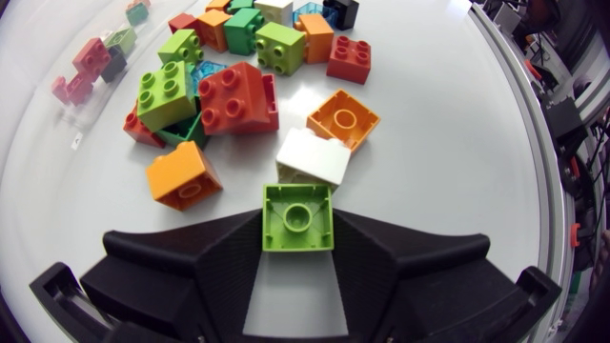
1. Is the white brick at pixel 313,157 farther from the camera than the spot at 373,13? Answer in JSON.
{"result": false}
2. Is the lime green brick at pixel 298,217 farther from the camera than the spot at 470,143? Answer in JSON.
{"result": false}
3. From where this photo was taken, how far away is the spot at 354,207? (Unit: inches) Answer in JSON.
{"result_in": 4.7}
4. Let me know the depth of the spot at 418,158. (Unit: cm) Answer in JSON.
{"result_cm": 13.4}
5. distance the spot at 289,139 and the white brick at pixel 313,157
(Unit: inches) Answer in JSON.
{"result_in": 0.6}
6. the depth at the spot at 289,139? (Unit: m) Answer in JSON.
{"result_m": 0.101}
